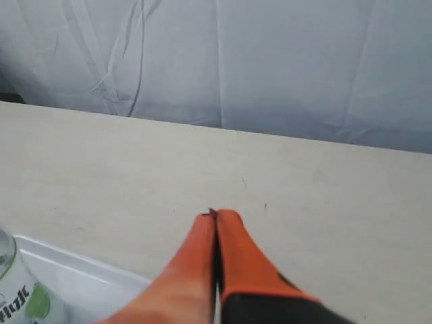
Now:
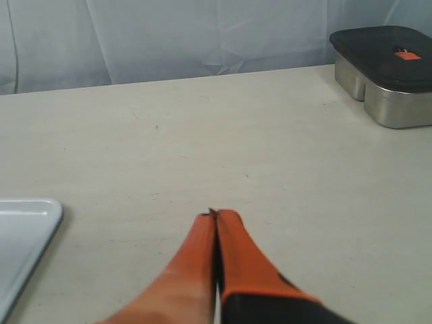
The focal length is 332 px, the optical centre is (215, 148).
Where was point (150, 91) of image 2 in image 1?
[261, 150]
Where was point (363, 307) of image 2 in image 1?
out of view
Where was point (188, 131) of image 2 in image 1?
[298, 225]
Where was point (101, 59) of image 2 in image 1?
[217, 98]
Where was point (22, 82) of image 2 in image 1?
[139, 101]
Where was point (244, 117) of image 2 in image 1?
[363, 222]
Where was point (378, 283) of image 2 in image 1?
out of view
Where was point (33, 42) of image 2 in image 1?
[158, 71]
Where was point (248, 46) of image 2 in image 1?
[380, 117]
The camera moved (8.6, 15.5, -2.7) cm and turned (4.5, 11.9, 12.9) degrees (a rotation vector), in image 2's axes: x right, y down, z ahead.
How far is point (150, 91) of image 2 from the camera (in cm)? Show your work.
Same point in image 1: (261, 150)
Lens distortion: small
Without the rotation = (261, 150) rotated by (-4.5, -11.9, -12.9) degrees = (195, 173)
Disparity in y = 173 - 91 = 82 px
Pixels from centre = 173 - 148 = 25 px
Depth = (focal length * move down - pixels from centre * move ahead) / disparity = (332 * 15.5 - 25 * (-2.7)) / 82 = (5146 - (-67.5)) / 82 = 5213.5 / 82 = 63.6 cm
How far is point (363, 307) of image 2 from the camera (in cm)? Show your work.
Same point in image 1: out of view, so can't triangulate
Depth by eye ~ 27.0 cm
